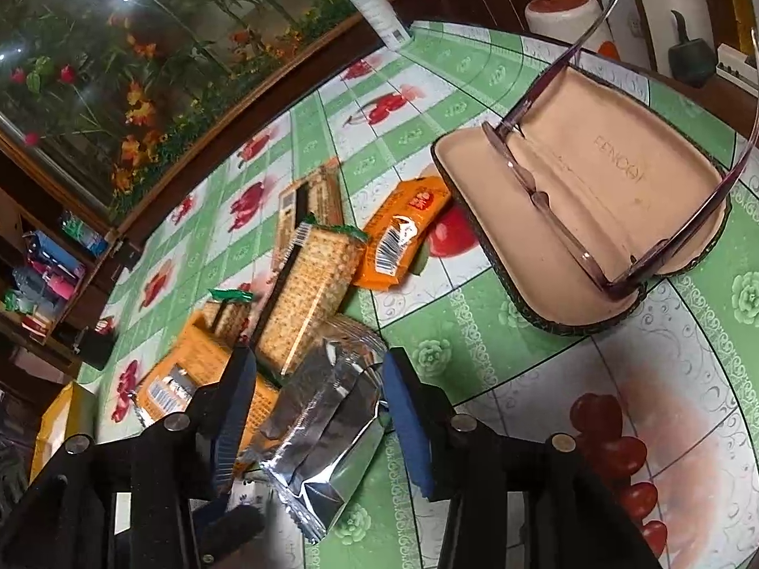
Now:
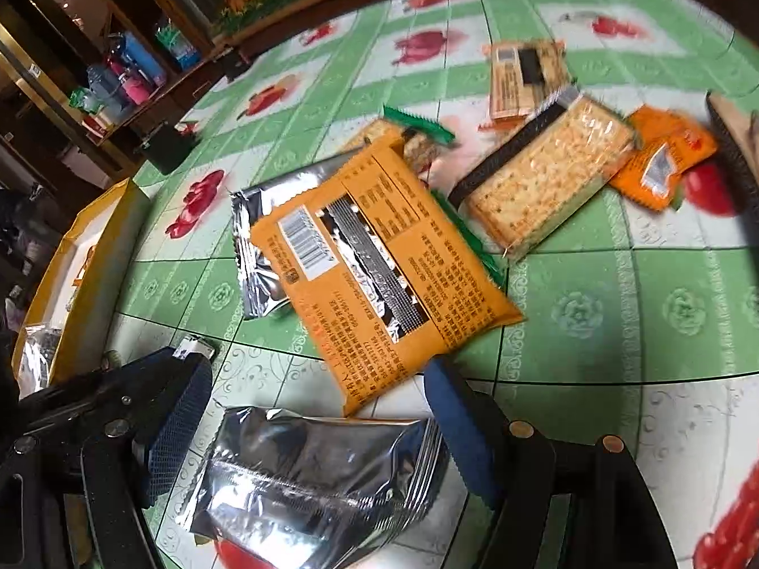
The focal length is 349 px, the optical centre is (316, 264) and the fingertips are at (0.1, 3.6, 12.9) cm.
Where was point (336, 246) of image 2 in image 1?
[179, 396]
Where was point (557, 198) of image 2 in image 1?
[303, 322]
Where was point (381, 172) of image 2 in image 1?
[191, 343]
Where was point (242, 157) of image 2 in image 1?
[146, 346]
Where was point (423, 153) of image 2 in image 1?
[237, 316]
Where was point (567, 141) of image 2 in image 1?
[304, 274]
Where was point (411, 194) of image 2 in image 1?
[211, 353]
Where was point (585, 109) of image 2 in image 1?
[313, 239]
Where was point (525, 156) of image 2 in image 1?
[282, 300]
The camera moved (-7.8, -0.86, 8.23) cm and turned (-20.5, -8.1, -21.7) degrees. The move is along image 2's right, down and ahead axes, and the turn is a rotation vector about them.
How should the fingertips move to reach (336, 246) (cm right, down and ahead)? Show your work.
Same point in image 1: (179, 396)
Lens distortion: too large to triangulate
Estimated depth: about 13.7 cm
Right of the camera = (x - centre x) * depth / focal length = (336 - 316) * 13.7 / 349 = 0.8 cm
Down from the camera = (y - centre y) * depth / focal length = (246 - 264) * 13.7 / 349 = -0.7 cm
Offset = (right, down, depth) - fingertips = (0.8, -0.7, 13.7) - (0.1, 3.6, 12.9) = (0.7, -4.3, 0.8) cm
Between the fingers? no
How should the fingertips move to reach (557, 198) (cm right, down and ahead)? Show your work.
Same point in image 1: (303, 322)
Lens distortion: too large to triangulate
Estimated depth: about 11.6 cm
Right of the camera: about 9.9 cm
Down from the camera: about -2.7 cm
Offset = (right, down, depth) - fingertips = (9.9, -2.7, 11.6) - (0.1, 3.6, 12.9) = (9.8, -6.3, -1.3) cm
Between the fingers? no
